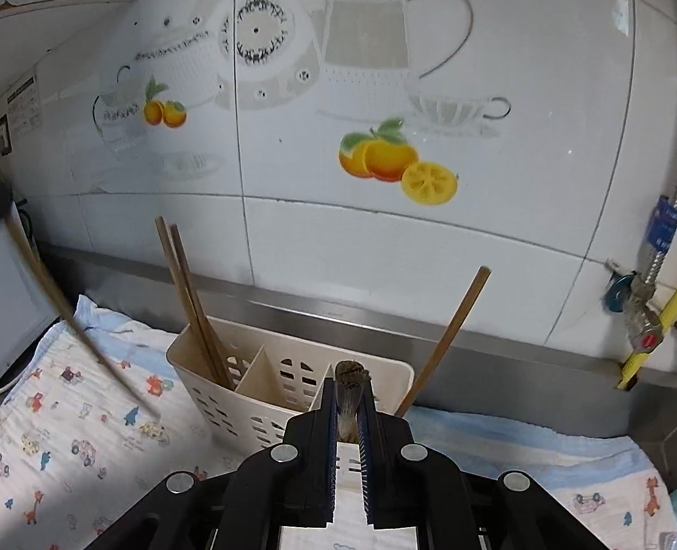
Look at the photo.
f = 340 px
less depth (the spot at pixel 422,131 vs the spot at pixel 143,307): spot at pixel 422,131
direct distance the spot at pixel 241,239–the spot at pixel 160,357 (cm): 22.5
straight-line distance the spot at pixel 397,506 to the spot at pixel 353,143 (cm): 25.8
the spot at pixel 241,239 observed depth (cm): 35.1
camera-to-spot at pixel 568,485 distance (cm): 25.9
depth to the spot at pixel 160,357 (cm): 41.8
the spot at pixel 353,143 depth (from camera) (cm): 26.2
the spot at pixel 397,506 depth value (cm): 6.1
